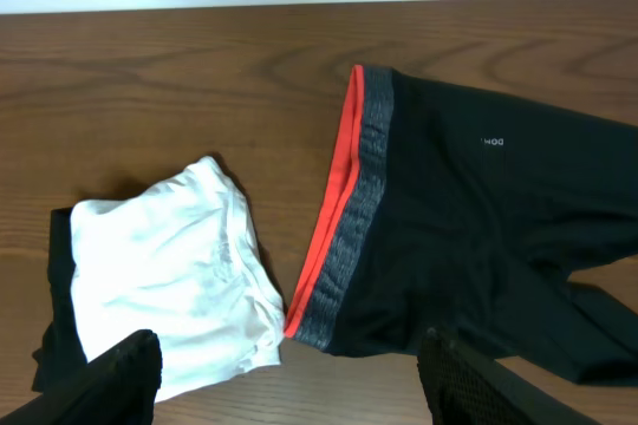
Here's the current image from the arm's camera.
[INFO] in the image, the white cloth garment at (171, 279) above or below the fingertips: above
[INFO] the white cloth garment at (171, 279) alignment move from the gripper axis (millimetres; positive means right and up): -121, -161
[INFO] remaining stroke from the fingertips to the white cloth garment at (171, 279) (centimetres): 25.0
